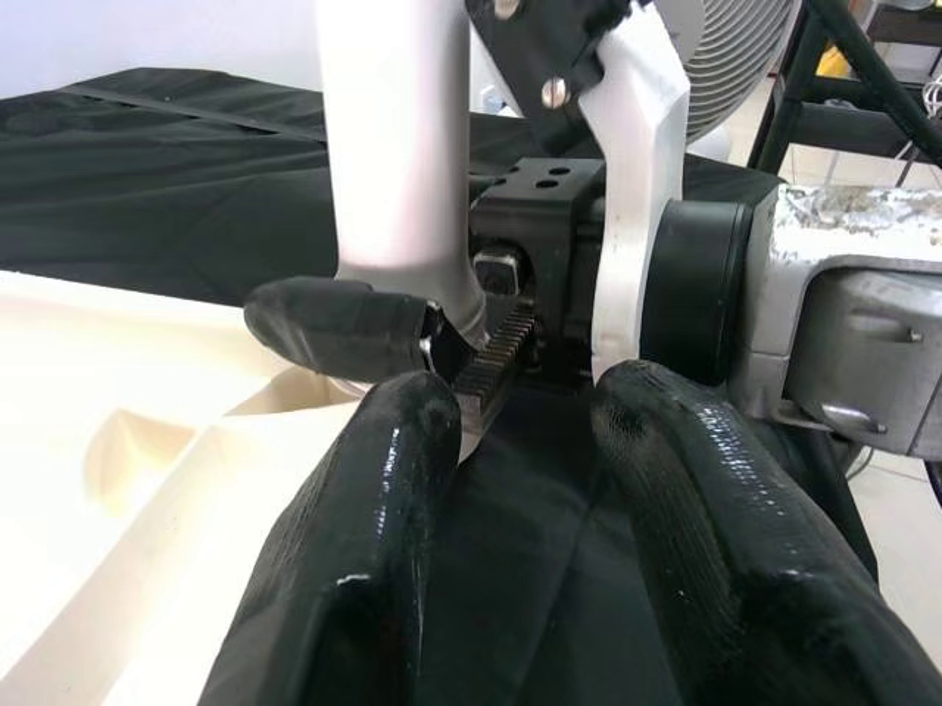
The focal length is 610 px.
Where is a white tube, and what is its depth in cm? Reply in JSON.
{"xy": [393, 58], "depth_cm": 14.2}
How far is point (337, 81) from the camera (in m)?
0.151
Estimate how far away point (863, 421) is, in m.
0.116
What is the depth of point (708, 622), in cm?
6.0
